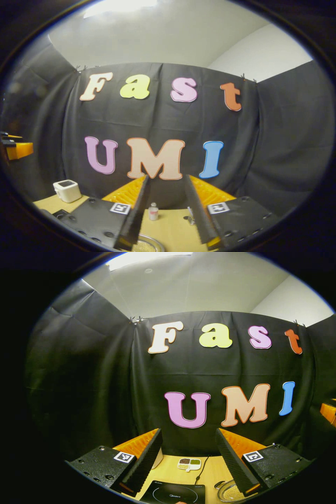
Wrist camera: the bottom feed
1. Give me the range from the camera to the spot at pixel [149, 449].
100 millimetres, roughly.
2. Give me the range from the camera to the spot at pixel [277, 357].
520 millimetres, roughly.
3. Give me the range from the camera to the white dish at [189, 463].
531 millimetres, roughly.
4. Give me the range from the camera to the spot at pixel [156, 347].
902 millimetres, roughly.
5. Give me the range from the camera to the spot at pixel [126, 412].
791 millimetres, roughly.
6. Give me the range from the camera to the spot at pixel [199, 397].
675 millimetres, roughly.
